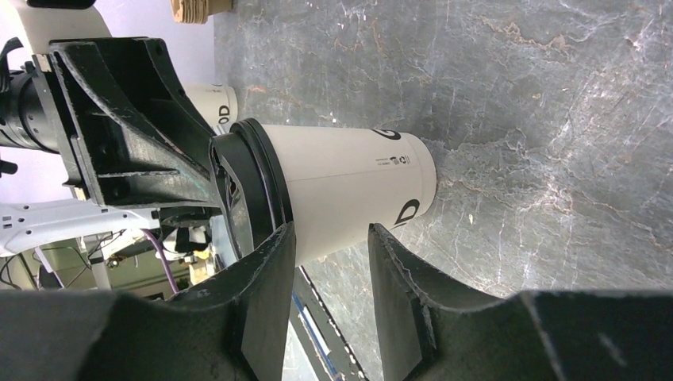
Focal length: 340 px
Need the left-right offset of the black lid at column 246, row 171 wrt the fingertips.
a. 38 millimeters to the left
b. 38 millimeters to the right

a.

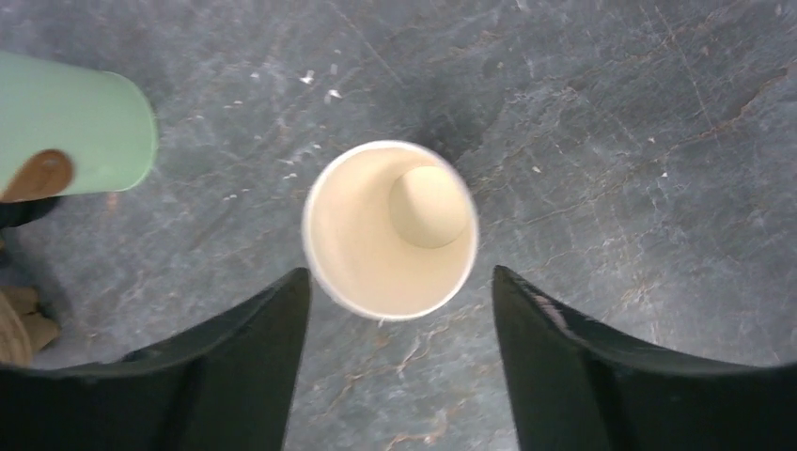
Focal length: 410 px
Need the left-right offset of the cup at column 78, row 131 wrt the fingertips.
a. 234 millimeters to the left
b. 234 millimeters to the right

a.

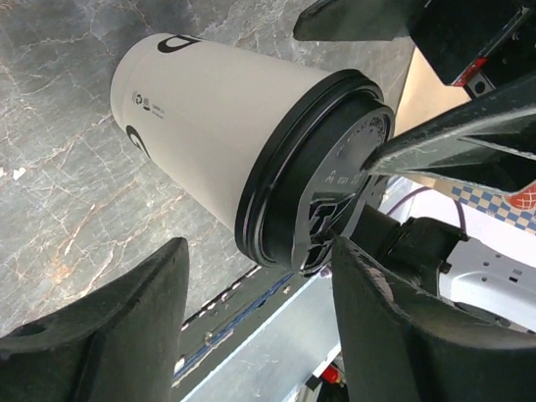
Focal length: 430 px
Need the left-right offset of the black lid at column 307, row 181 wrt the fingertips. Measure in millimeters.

17 millimeters to the right

